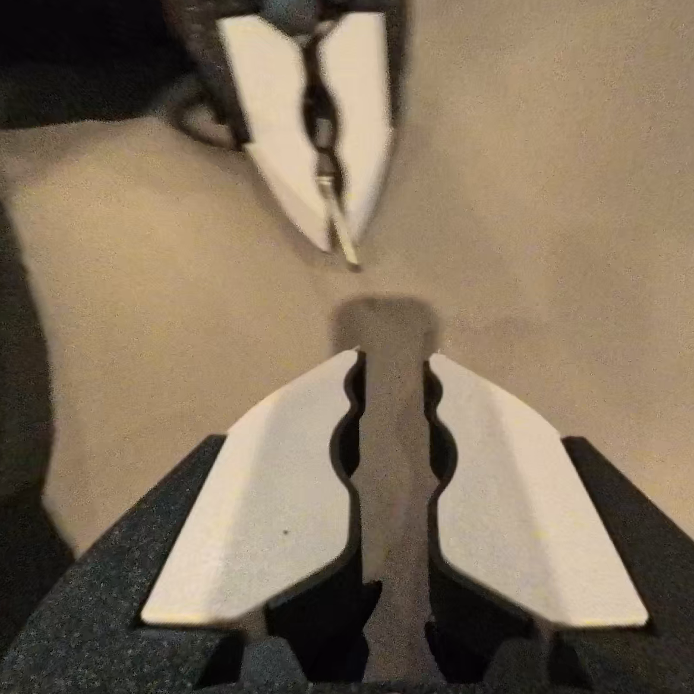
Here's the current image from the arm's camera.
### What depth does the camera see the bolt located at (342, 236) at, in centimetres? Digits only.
22.2

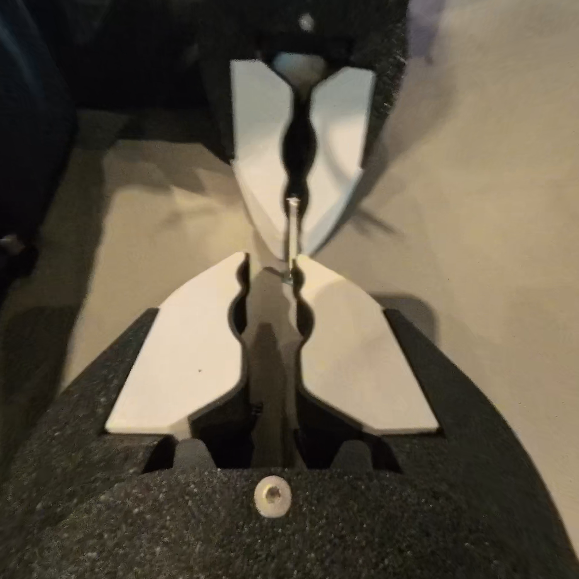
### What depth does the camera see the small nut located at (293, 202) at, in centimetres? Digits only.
15.8

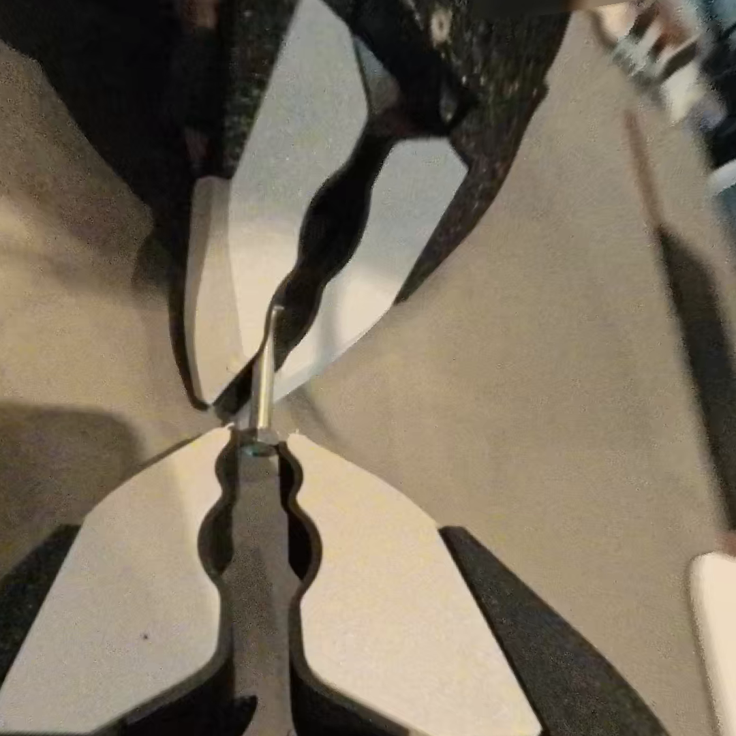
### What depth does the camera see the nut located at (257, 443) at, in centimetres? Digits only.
13.2

